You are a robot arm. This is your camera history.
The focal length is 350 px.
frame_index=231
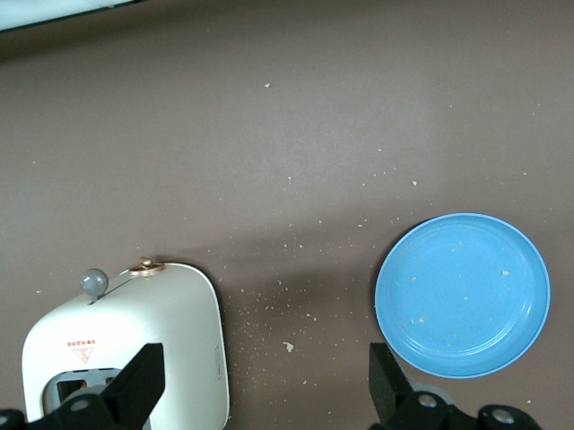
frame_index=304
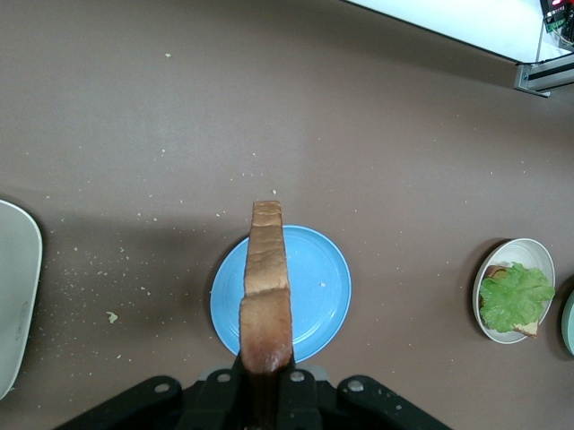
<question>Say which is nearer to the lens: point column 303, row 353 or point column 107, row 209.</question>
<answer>Point column 107, row 209</answer>
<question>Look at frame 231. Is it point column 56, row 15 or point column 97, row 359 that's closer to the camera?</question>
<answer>Point column 97, row 359</answer>
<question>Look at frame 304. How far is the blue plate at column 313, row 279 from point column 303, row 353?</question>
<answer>11 centimetres</answer>
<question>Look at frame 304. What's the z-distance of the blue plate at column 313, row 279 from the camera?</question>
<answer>50 centimetres</answer>
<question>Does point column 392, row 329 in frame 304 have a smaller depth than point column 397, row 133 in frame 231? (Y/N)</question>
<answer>N</answer>
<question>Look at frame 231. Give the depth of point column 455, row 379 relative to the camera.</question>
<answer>43 centimetres</answer>
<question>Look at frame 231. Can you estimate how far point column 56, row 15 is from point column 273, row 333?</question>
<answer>46 centimetres</answer>
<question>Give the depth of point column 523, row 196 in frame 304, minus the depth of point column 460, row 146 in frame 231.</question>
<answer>23 centimetres</answer>
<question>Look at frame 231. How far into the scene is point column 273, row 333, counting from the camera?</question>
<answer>44 centimetres</answer>
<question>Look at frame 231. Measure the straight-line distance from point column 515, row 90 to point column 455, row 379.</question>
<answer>36 centimetres</answer>
